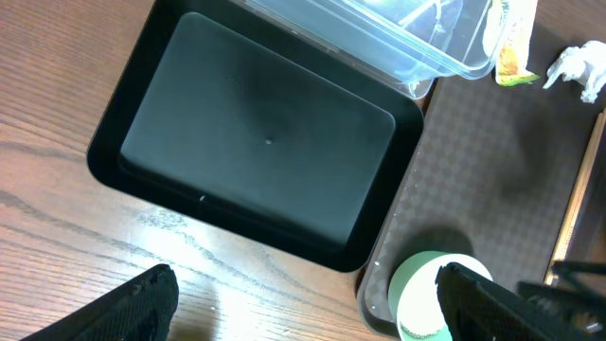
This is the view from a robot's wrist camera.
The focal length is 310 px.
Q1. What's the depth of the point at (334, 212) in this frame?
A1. 33.9 centimeters

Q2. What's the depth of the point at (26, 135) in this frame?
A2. 27.3 centimeters

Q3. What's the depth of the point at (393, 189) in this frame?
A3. 32.9 centimeters

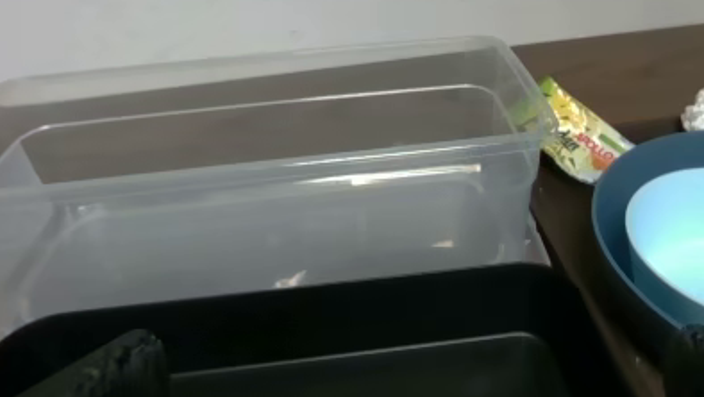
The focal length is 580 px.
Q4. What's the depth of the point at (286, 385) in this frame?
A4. 29.6 centimeters

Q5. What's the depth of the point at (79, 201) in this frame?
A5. 29.1 centimeters

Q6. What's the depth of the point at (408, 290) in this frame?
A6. 28.7 centimeters

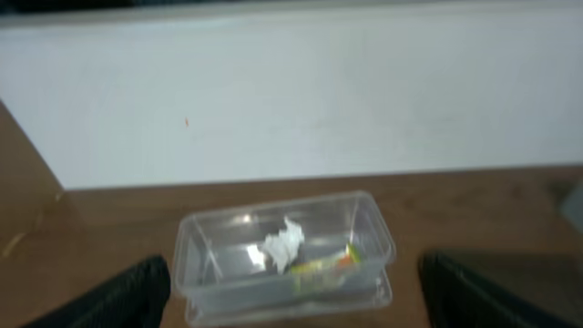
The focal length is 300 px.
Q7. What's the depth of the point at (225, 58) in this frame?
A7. 54.0 centimeters

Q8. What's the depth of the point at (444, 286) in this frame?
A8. 7.6 centimeters

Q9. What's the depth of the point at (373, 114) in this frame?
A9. 61.5 centimeters

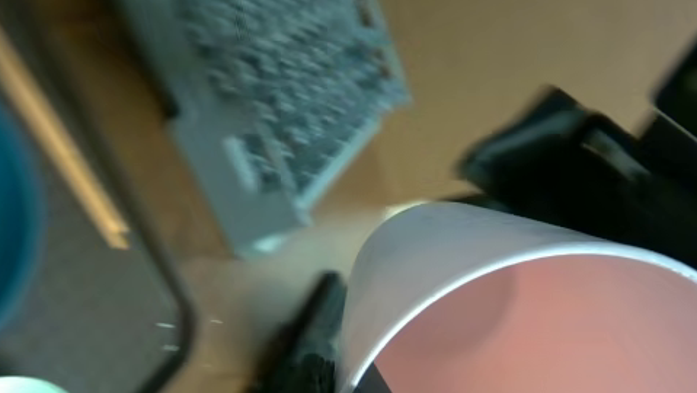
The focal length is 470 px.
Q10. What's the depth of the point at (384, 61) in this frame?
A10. 88.9 centimeters

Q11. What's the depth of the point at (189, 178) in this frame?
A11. 48.7 centimeters

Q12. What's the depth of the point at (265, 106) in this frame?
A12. 58.8 centimeters

